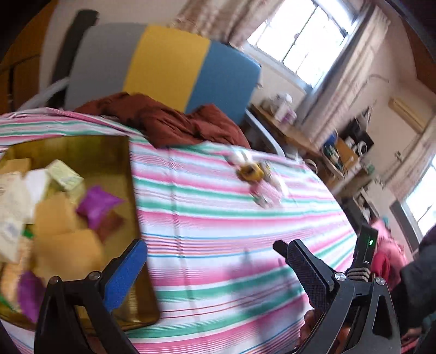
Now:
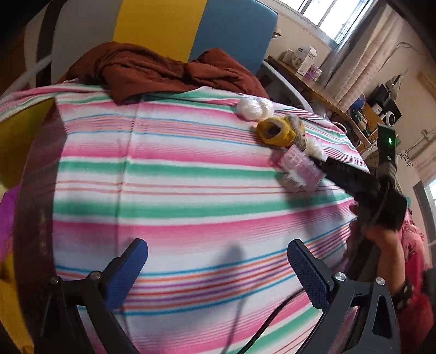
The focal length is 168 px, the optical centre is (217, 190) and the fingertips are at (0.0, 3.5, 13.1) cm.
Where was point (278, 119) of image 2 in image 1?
[253, 164]
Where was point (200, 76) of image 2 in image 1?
[205, 134]
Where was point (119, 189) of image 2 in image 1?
[172, 198]
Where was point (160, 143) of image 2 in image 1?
[189, 177]
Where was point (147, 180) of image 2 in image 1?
[186, 195]
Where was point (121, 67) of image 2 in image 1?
[159, 122]
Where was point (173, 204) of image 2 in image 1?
[201, 208]
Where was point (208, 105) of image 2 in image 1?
[211, 155]
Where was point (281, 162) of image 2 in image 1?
[256, 191]
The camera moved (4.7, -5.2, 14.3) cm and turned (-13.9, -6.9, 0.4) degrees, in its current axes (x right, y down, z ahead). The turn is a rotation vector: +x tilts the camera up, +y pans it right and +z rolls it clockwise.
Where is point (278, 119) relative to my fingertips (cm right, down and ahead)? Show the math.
Match in image 1: (253, 164)
Lens distortion: too large to triangulate
Estimated depth ≈ 21.1 cm
Right of the camera ≈ 8.7 cm
Down from the camera ≈ -10.1 cm
Offset = (right, down, depth) - fingertips = (8.7, -10.1, 21.1) - (0.0, 3.5, 13.1) = (8.7, -13.6, 8.0) cm
Would closing now pinch that exact spot? no
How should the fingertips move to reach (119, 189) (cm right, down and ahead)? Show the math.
Match in image 1: (172, 198)
Lens distortion: too large to triangulate
Estimated depth ≈ 13.2 cm
Right of the camera ≈ -8.8 cm
Down from the camera ≈ 0.0 cm
Offset = (right, down, depth) - fingertips = (-8.8, 0.0, 13.2) - (0.0, 3.5, 13.1) = (-8.8, -3.5, 0.1) cm
Would closing now pinch that exact spot? no
